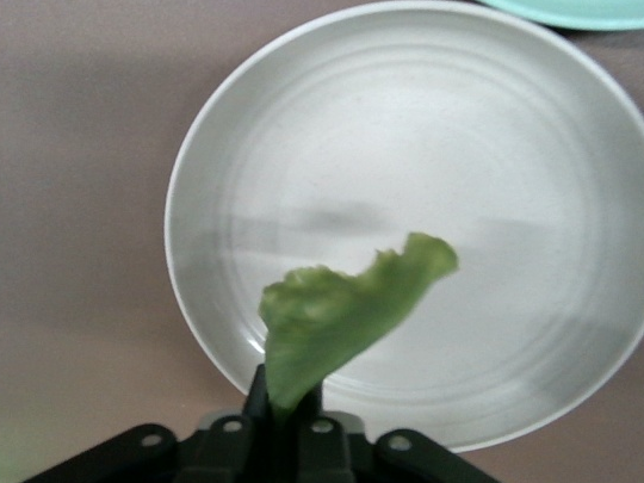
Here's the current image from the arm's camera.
- depth of point (545, 406)
Reply in plain English.
- I'd say 20.9 cm.
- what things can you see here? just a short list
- white plate, green leaf, black gripper, mint green dish edge
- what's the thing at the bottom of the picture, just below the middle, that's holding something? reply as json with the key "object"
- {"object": "black gripper"}
- I need the actual distance from the lettuce at (344, 313) to point (547, 407), not the on-screen one. Reply in plain English.
- 12.9 cm or so.
- is point (476, 94) further away than 10 cm from cam
Write 1 for yes and 0 for no.
- 1
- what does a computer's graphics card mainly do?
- it handles drawing images and video so they can be shown on the screen.
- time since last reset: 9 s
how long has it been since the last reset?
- 9 seconds
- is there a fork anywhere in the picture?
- no, there's no fork in view.
- Need the camera-distance difference: point (617, 148) minus the lettuce at (344, 313). Reply in plain English.
- It's 2.1 cm farther away.
